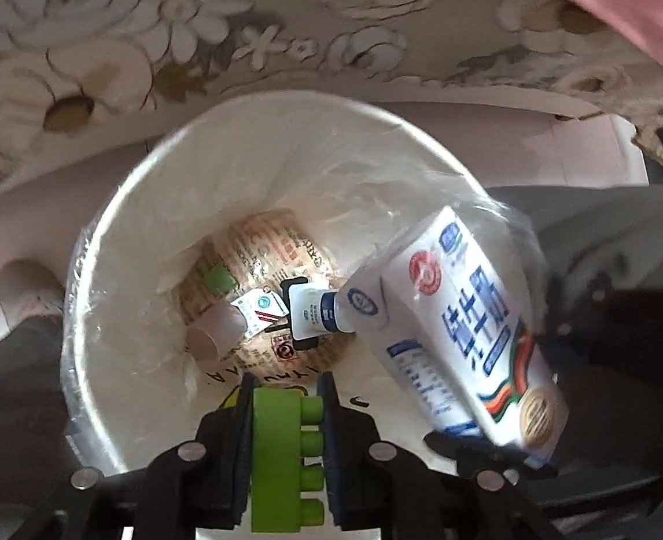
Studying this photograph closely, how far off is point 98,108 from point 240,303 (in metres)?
0.287

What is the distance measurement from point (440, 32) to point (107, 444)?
241mm

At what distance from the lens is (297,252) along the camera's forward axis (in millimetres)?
429

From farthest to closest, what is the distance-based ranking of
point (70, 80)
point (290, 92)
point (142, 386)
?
point (142, 386) > point (290, 92) > point (70, 80)

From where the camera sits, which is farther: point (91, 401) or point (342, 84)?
point (342, 84)

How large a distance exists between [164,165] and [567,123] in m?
0.884

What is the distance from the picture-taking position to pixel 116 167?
1.196 ft

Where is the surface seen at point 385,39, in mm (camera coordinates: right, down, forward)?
(29, -112, 145)

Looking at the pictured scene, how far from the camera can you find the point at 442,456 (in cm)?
13.0

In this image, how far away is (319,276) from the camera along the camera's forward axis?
0.437 metres

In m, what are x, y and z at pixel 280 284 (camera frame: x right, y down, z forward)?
(-0.060, 0.017, 0.417)

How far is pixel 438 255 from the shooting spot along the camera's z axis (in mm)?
119

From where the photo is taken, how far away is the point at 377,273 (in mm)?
110

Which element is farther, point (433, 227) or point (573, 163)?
point (573, 163)

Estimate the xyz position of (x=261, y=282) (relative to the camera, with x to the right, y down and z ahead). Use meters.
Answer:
(-0.083, 0.014, 0.416)

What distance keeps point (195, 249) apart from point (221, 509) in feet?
1.091

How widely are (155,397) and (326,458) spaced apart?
0.145m

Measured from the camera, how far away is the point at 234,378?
0.352 m

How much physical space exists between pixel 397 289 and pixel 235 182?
0.151 meters

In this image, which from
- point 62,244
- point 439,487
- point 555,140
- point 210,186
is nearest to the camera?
point 439,487

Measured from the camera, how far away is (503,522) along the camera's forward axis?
53 mm

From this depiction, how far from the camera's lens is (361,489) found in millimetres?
70

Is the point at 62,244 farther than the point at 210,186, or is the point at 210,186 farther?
the point at 62,244
